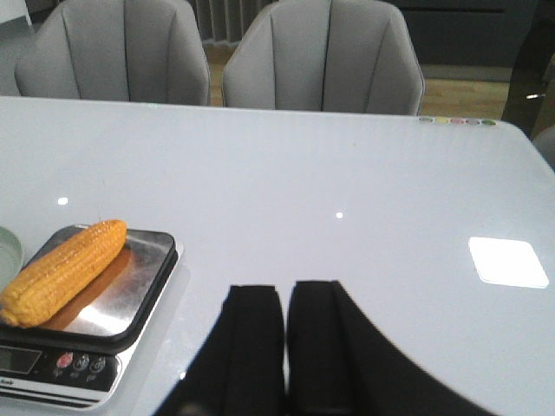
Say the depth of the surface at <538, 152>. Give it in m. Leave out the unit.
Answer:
0.694
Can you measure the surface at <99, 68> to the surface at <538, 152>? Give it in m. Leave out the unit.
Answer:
1.032
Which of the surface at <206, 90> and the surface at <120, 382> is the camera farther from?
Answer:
surface at <206, 90>
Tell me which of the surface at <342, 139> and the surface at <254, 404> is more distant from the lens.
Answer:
surface at <342, 139>
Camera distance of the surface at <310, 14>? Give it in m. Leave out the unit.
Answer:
1.065
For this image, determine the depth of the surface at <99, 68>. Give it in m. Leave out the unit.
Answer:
1.143
